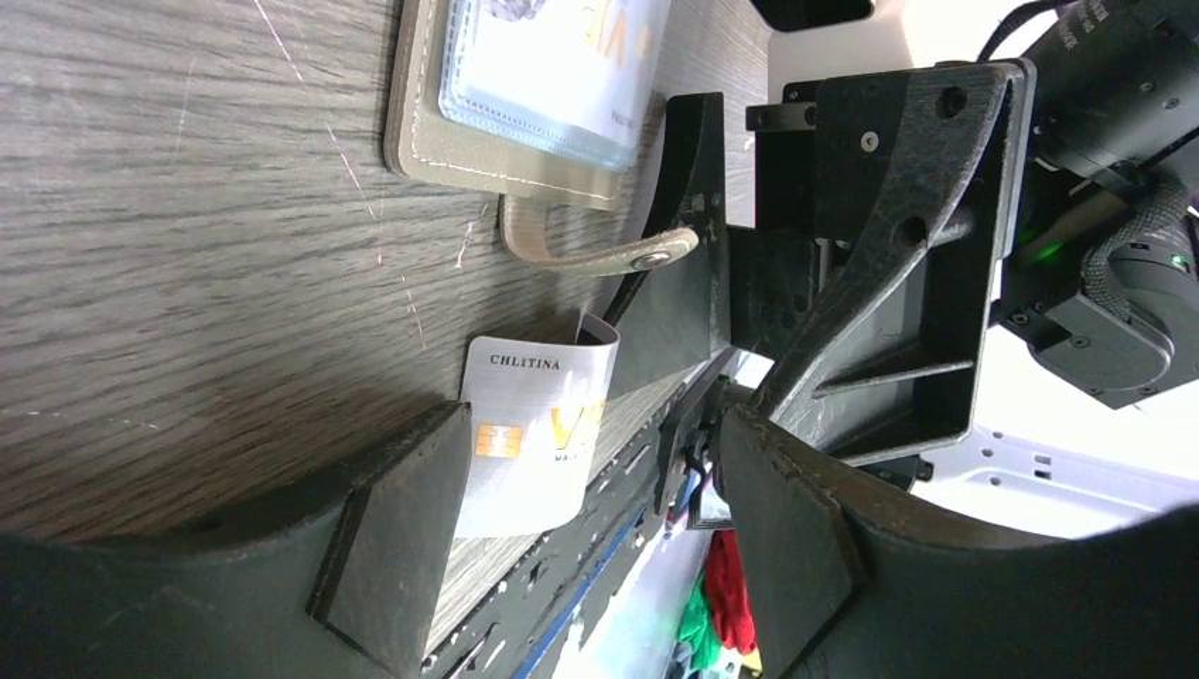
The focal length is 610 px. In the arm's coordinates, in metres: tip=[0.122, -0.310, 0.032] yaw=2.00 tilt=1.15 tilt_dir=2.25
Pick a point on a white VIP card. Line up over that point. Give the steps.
White VIP card: at (552, 60)
Spot straight below the gripper: (521, 394)
Gap right in the picture ≈ 0.023 m
Gap up in the picture ≈ 0.074 m
Picture right, in the arm's axes = (cos(yaw), sin(yaw)) = (cos(2.00), sin(2.00)) = (-0.416, 0.909)
Picture up, in the arm's axes = (-sin(yaw), cos(yaw)) = (-0.909, -0.416)
Move = gap right · picture right + gap up · picture up = 0.023 · (-0.416, 0.909) + 0.074 · (-0.909, -0.416) = (-0.077, -0.010) m
Goal = tip + move = (0.122, -0.310) + (-0.077, -0.010) = (0.045, -0.320) m
Distance to move = √((-0.077)² + (-0.010)²) = 0.078 m
Already lined up (within 0.02 m)? 0.078 ≥ 0.02, so no
